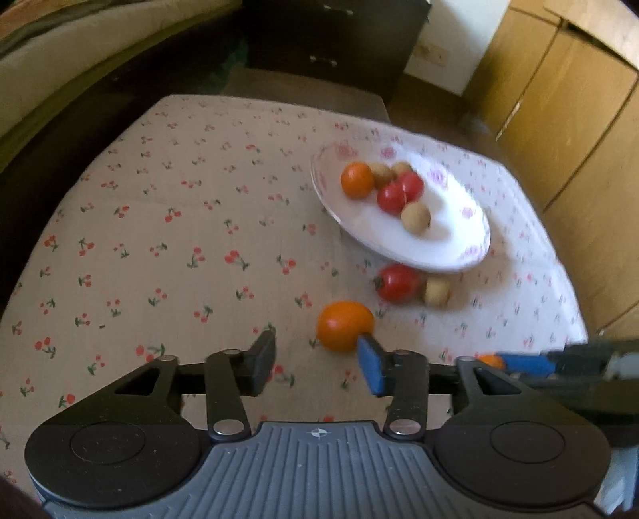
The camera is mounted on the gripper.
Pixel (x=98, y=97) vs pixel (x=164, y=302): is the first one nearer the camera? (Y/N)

N

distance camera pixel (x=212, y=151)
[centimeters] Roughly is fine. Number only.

28

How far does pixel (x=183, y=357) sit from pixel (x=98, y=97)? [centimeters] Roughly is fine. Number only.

30

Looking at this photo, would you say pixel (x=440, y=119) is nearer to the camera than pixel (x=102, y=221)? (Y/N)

N

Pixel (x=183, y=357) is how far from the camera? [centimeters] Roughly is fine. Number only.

16

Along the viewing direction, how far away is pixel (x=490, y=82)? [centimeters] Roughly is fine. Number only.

96

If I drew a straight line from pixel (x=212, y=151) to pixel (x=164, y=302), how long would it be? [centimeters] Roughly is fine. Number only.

18

